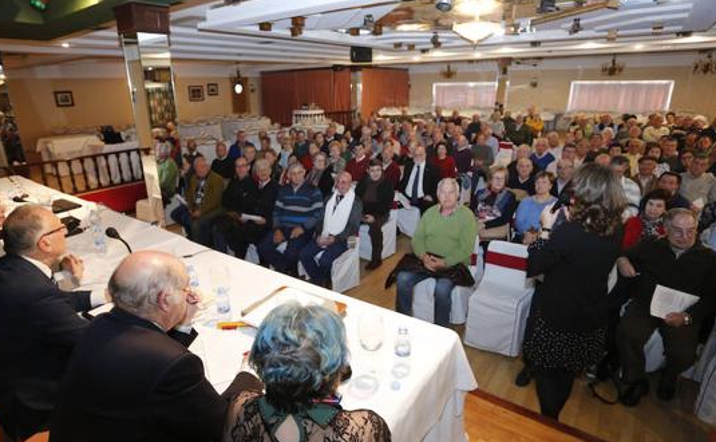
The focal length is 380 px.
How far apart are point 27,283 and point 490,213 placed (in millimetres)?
3675

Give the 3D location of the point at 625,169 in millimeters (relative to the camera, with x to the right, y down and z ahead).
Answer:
(2984, -583, 4430)

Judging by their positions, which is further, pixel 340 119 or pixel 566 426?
pixel 340 119

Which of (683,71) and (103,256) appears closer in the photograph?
(103,256)

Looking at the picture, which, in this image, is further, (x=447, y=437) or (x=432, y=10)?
(x=432, y=10)

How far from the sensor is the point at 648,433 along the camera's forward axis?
2.57 m

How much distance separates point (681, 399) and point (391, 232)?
2949 millimetres

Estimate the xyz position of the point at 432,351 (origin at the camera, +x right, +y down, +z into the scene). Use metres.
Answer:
(0.34, 0.59, 1.79)

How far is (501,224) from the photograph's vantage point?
3996mm

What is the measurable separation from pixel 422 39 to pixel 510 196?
15.5 feet

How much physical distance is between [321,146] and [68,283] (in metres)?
5.20

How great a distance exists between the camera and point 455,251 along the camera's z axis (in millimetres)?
3274

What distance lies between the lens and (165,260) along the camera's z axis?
132 cm

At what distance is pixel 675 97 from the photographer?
12550mm

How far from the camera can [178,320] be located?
1.38 metres

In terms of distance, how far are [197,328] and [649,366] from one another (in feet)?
10.3

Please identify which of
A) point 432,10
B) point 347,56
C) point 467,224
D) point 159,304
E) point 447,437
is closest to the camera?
point 159,304

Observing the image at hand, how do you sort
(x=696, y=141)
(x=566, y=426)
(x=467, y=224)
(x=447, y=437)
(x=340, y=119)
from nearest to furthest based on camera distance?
1. (x=447, y=437)
2. (x=566, y=426)
3. (x=467, y=224)
4. (x=696, y=141)
5. (x=340, y=119)

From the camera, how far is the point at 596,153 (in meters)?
5.32

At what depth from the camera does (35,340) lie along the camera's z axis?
1556 mm

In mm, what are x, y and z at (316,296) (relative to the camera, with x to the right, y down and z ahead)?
(-233, 415, 2122)

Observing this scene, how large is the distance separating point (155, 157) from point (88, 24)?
4.41ft

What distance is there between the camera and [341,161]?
600cm
